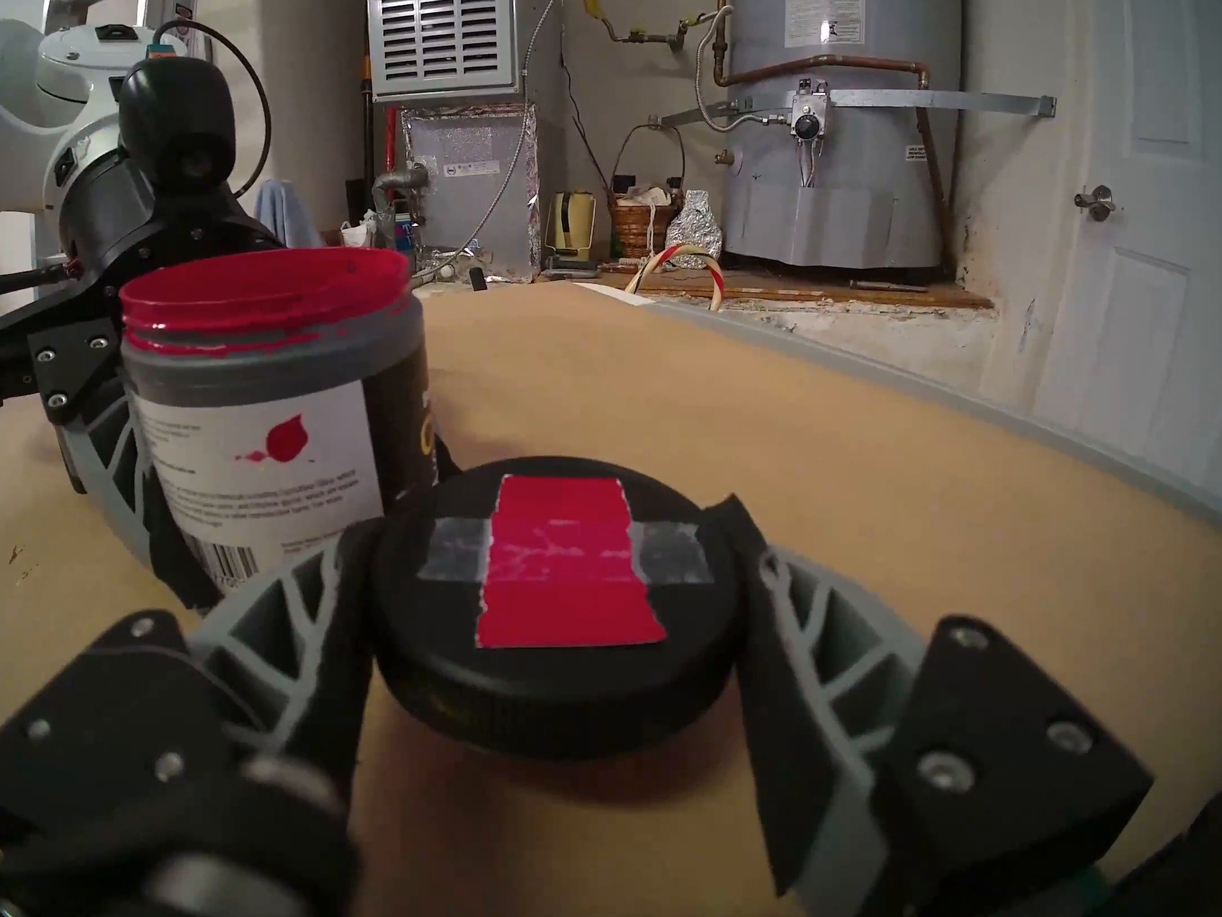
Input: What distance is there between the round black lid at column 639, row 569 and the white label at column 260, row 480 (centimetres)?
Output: Between the round black lid at column 639, row 569 and the white label at column 260, row 480, the distance is 7.5 centimeters.
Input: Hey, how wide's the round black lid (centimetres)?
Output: The breadth of the round black lid is about 6.0 centimeters.
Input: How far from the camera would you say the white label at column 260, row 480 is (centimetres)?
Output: In camera coordinates, the white label at column 260, row 480 has a depth of 10.4 centimeters.
